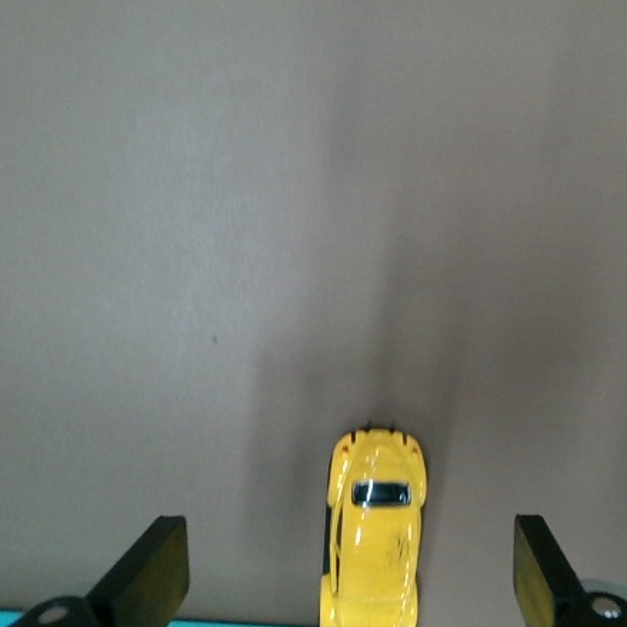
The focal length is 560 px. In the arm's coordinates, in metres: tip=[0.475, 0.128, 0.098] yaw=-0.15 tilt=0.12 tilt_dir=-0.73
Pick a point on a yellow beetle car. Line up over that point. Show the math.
Yellow beetle car: at (377, 473)
Where the gripper would land: (344, 409)
Gap right in the image ~ 0.015 m
Gap up in the image ~ -0.023 m
Image right, in the arm's axes = (cos(yaw), sin(yaw)) = (cos(-0.15), sin(-0.15)) = (0.989, -0.149)
Image up, in the arm's axes = (-sin(yaw), cos(yaw)) = (0.149, 0.989)
Move = gap right * image right + gap up * image up = 0.015 * (0.989, -0.149) + (-0.023) * (0.149, 0.989) = (0.011, -0.025) m
Goal = tip + move = (0.475, 0.128) + (0.011, -0.025) = (0.486, 0.103) m
Length of the move = sqrt(0.011**2 + (-0.025)**2) = 0.027 m
Lined up to begin with (within 0.02 m)? 0.027 >= 0.02, so no
